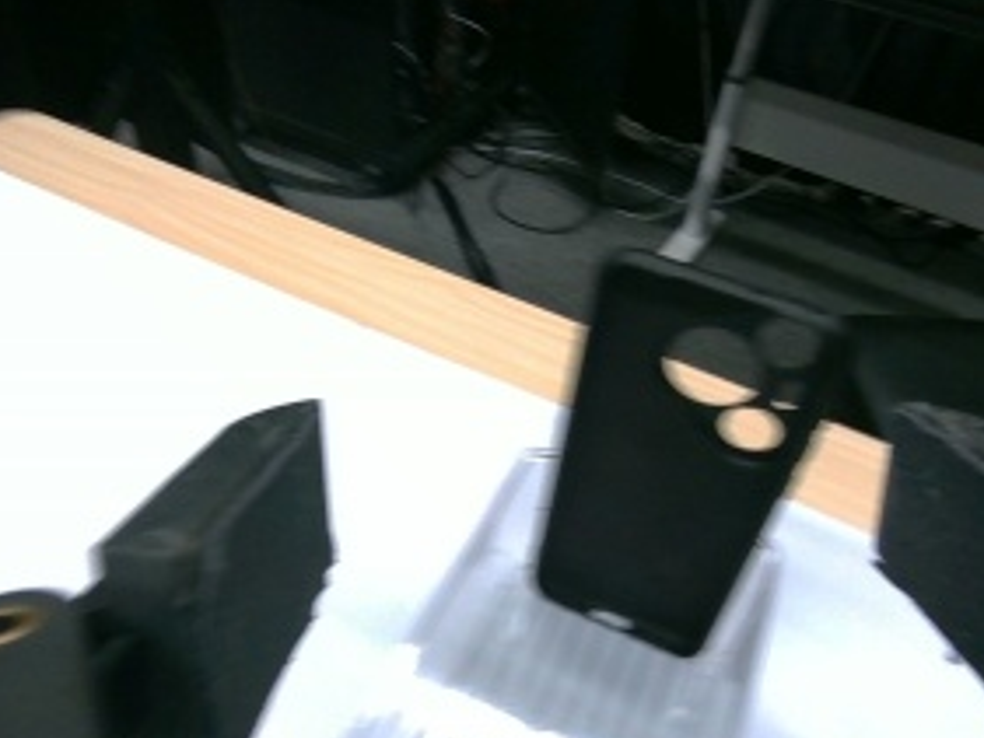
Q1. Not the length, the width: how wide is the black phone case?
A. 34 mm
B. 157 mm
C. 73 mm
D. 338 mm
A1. C

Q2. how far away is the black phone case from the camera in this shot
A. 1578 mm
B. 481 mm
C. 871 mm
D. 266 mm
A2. D

